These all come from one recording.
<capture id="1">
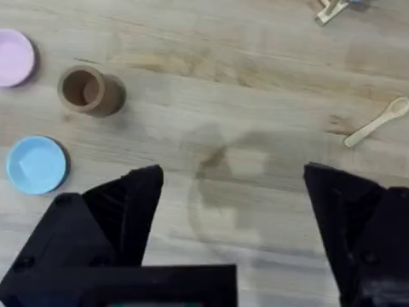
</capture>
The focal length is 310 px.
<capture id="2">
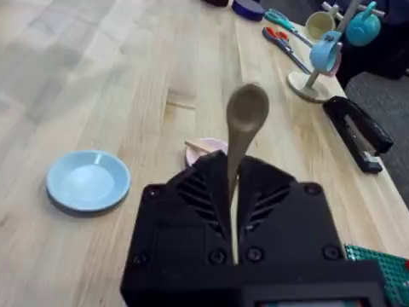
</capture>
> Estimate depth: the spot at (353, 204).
45.8 centimetres.
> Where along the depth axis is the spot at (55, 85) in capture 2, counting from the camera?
43.7 centimetres.
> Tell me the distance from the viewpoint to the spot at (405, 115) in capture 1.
42.3 centimetres.
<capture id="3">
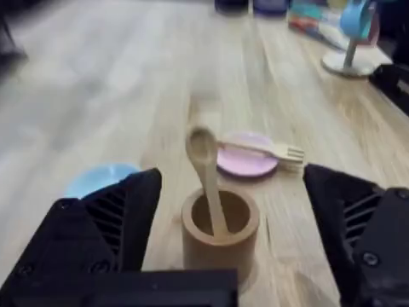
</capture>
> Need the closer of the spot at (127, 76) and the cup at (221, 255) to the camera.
The cup at (221, 255).
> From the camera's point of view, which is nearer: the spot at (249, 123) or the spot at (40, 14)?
The spot at (249, 123).
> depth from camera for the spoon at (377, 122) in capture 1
42.2 centimetres.
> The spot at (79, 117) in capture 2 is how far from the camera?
40.8 centimetres.
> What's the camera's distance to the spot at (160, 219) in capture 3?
29.6 centimetres.
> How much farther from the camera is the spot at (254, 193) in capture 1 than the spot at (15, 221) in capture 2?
14.6 centimetres.
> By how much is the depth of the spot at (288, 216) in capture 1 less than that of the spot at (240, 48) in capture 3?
18.6 centimetres.
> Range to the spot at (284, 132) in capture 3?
40.3 centimetres.
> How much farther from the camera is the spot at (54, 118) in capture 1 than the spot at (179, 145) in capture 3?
7.4 centimetres.
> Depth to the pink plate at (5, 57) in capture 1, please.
45.2 centimetres.
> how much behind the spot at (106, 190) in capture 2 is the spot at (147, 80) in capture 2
18.3 centimetres.
